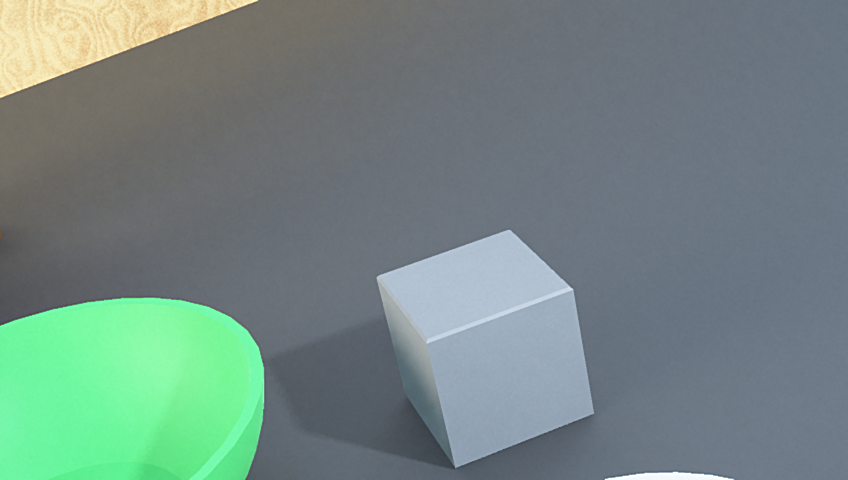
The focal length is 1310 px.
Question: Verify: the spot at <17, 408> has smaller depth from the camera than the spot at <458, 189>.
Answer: yes

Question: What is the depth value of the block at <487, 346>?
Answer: 32 cm

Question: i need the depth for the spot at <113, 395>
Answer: 36 cm

